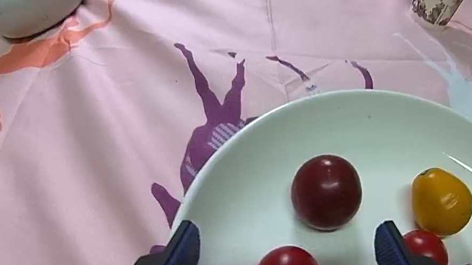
Q1. Keeping the dark red plum where it is, which way must the yellow fruit at <441, 201> be moved to reach it, right or left?
A1. left

Q2. Is the dark red plum too wide for fingers limited to a 1 in opening?
A2. yes

